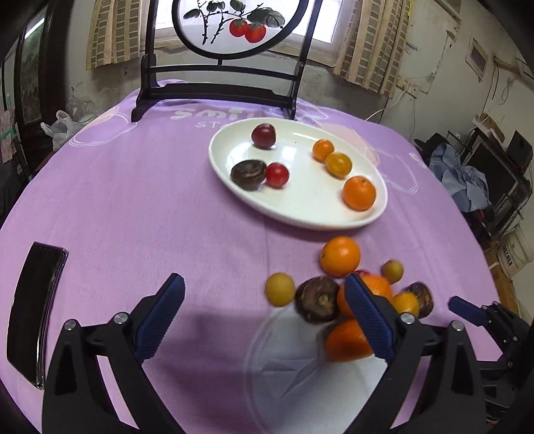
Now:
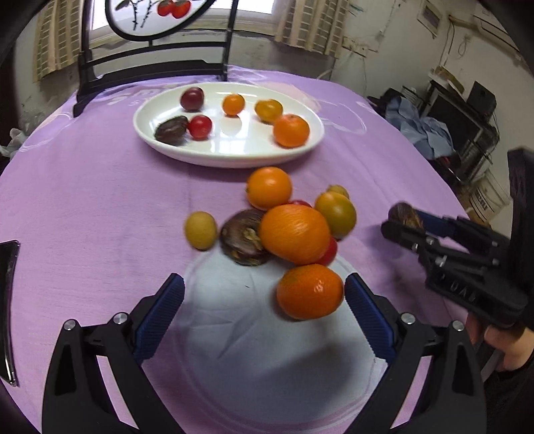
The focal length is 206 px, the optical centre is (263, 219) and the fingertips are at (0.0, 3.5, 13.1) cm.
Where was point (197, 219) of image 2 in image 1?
[280, 282]
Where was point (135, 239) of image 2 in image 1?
[212, 286]
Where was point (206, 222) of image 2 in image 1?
[287, 286]
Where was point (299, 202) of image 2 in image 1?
[364, 271]
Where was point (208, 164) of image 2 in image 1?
[287, 221]
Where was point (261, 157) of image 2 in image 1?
[333, 220]
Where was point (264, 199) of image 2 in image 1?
[337, 267]
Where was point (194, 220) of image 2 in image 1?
[277, 283]
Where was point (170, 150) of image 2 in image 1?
[250, 200]
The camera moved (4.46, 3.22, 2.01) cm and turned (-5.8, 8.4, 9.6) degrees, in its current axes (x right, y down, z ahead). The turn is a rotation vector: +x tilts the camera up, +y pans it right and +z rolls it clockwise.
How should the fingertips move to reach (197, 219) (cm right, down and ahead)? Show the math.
Match in image 1: (280, 282)
Lens distortion: small
Corrected for the turn = (280, 282) rotated by (5.8, -8.4, -9.6) degrees = (258, 259)
Shift in x = 258 - 197 = 61 px
Pixels from centre = 258 - 263 = -5 px
Depth = (focal length * move right - pixels from centre * move ahead) / shift = (206 * 4.46 - (-5) * 2.01) / 61 = (918.76 - (-10.05)) / 61 = 928.81 / 61 = 15.2 cm
Right of the camera ~ -5.1 cm
Down from the camera ~ 0.0 cm
Offset = (right, down, depth) - fingertips = (-5.1, 0.0, 15.2) - (0.0, 3.5, 13.1) = (-5.1, -3.5, 2.1) cm
Would closing now pinch that exact spot? no
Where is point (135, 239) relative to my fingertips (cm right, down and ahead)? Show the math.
Match in image 1: (212, 286)
Lens distortion: too large to triangulate
Depth by eye ~ 14.2 cm
Right of the camera ~ -10.4 cm
Down from the camera ~ 1.6 cm
Offset = (right, down, depth) - fingertips = (-10.4, 1.6, 14.2) - (0.0, 3.5, 13.1) = (-10.4, -1.9, 1.1) cm
Would closing now pinch that exact spot? no
